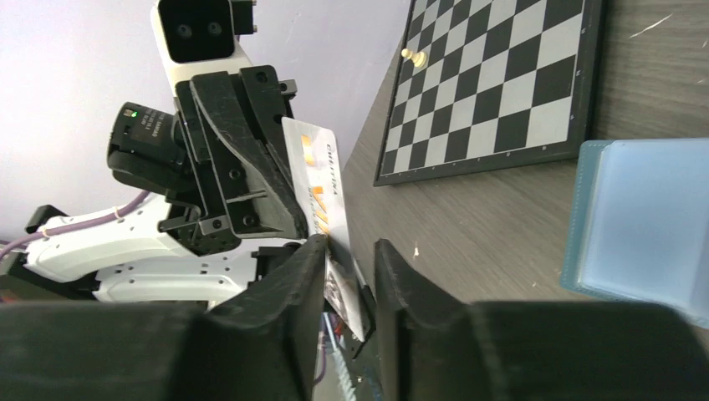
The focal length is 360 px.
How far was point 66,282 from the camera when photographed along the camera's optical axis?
408mm

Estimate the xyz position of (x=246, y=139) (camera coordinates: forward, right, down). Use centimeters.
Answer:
(20.0, -6.1, -3.4)

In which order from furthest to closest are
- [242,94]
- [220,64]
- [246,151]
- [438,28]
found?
[438,28], [220,64], [242,94], [246,151]

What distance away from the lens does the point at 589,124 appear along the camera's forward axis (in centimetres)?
25.6

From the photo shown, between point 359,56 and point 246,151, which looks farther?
point 359,56

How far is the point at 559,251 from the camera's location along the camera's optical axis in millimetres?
272

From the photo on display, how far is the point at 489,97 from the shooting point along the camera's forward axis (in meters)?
0.352

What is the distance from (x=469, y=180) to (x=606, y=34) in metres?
0.167

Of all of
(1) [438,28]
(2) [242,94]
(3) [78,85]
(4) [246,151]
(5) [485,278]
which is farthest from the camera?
(3) [78,85]

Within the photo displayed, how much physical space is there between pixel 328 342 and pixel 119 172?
405mm

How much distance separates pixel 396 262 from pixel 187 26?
0.658ft

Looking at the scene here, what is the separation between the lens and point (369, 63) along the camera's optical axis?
0.698m

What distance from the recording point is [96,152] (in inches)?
25.64

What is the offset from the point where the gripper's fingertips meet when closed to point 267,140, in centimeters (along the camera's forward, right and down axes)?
(5.6, -4.7, -5.1)

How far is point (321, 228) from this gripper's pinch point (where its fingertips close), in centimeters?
1.3

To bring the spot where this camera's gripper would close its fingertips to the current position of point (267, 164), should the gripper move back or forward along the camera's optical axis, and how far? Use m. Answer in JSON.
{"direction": "forward", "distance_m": 0.038}

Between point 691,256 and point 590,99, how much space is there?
4.83 inches

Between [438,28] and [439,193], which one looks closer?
[439,193]

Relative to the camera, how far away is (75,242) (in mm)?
373

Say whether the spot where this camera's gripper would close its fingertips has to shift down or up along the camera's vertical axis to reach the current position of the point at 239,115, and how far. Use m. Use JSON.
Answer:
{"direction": "up", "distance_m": 0.067}

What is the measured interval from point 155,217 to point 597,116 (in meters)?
0.398

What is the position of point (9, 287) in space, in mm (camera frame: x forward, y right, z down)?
(377, -365, 91)

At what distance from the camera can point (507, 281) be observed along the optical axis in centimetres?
30.9

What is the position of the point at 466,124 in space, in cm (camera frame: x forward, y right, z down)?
(37.3, 11.4, -8.0)

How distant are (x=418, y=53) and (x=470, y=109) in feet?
0.576

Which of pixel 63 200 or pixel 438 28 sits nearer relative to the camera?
pixel 438 28

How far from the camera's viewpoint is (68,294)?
1.337 feet
